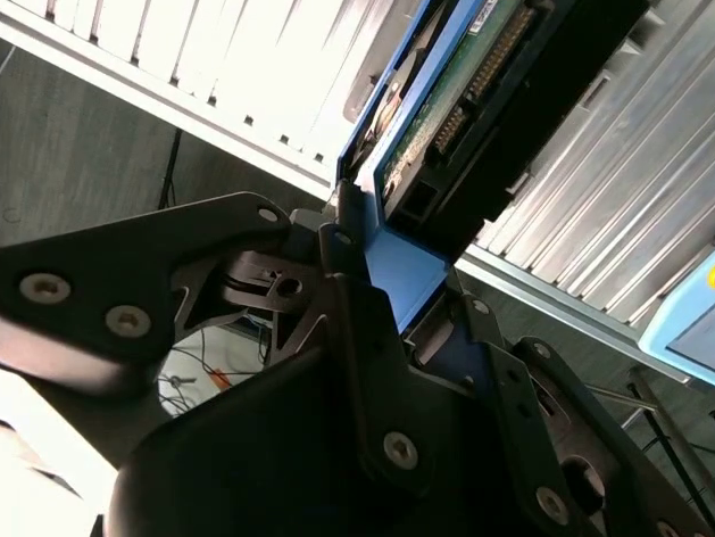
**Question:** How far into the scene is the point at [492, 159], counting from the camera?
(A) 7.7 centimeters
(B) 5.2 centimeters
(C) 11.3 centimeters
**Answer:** C

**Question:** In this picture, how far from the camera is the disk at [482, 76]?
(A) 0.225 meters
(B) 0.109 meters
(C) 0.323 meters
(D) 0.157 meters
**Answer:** B

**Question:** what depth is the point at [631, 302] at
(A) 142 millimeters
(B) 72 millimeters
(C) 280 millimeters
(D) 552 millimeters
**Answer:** D

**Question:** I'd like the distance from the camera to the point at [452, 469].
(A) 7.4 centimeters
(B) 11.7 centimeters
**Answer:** A

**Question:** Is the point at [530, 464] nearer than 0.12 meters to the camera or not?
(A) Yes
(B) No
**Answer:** A

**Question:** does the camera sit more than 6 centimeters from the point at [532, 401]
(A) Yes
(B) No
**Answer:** A

